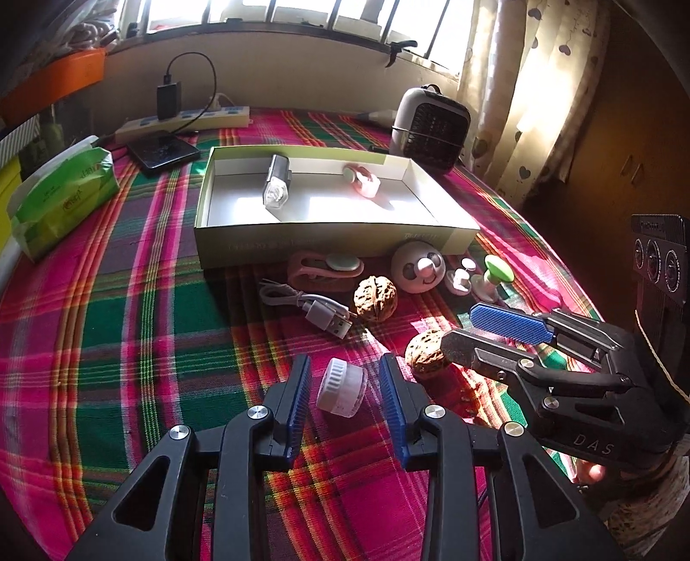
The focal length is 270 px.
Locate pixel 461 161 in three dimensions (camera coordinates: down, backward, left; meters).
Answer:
(-0.299, -0.508, -0.264)

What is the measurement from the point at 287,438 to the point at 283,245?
0.13 m

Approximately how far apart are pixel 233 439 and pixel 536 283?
345mm

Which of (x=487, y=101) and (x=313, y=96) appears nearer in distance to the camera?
(x=487, y=101)

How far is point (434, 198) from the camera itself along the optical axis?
0.920 ft

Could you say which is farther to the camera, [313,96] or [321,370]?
[313,96]

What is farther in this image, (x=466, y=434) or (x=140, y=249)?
(x=140, y=249)

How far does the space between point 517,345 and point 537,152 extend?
89.6cm

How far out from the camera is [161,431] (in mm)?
99

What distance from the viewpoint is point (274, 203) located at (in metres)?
0.23

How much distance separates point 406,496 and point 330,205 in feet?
0.80

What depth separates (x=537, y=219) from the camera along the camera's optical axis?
836 millimetres

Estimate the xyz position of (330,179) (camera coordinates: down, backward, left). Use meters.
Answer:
(-0.130, -0.285, 0.017)

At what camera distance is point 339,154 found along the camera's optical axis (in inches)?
10.86

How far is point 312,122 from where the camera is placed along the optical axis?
452 mm

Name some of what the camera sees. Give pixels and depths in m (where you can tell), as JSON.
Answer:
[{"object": "power strip", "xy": [185, 121], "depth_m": 0.314}, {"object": "pale green disc", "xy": [341, 265], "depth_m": 0.172}, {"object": "green tissue pack", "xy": [65, 198]}, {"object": "phone", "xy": [164, 149], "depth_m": 0.259}, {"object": "white USB cable", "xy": [308, 304]}, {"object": "small white ribbed cap", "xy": [342, 387], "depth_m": 0.116}]

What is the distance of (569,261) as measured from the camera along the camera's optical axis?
744 millimetres

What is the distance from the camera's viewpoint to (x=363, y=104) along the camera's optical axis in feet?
1.79
